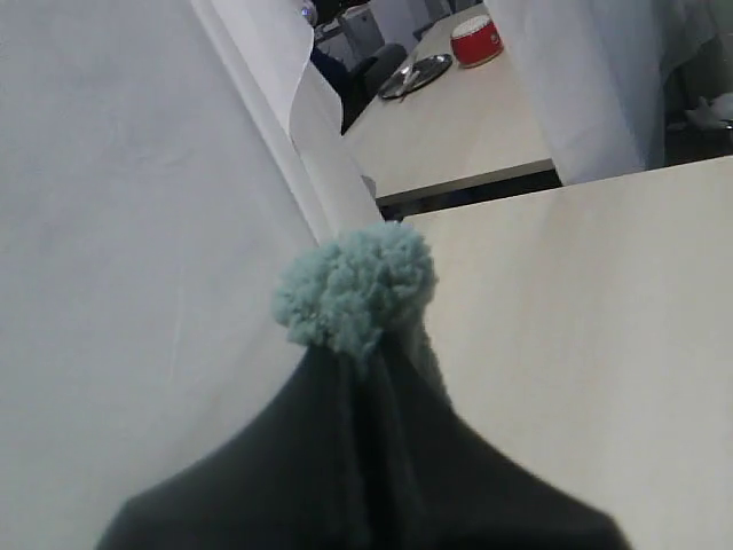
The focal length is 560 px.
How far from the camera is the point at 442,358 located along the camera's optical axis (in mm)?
731

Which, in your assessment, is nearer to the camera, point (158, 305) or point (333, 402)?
point (333, 402)

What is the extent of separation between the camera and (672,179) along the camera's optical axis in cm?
78.4

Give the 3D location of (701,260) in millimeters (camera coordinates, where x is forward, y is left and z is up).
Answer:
(644, -381, -13)

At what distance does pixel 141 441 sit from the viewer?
2.010 feet

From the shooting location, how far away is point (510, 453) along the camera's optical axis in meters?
0.573

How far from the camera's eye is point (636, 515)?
1.536ft

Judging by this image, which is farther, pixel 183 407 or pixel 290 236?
pixel 290 236

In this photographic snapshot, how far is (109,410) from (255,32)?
509 mm

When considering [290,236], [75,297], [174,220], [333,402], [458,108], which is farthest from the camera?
[458,108]

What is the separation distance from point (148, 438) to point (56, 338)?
0.149 meters

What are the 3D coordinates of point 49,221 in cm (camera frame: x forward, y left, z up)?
(56.9, 31.4, 2.7)

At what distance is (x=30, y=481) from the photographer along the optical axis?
52.1 centimetres

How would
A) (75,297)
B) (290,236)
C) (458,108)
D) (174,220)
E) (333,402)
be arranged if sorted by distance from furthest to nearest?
(458,108) → (290,236) → (174,220) → (75,297) → (333,402)

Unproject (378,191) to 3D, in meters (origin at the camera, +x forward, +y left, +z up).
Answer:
(1.290, -0.032, 0.131)

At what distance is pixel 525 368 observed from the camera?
649 millimetres

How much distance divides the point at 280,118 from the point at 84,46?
10.95 inches

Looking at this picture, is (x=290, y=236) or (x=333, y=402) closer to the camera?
(x=333, y=402)

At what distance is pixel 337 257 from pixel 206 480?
6.1cm

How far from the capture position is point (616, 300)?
66.1 centimetres

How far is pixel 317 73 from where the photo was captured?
925 millimetres

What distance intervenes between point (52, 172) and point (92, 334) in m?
0.169
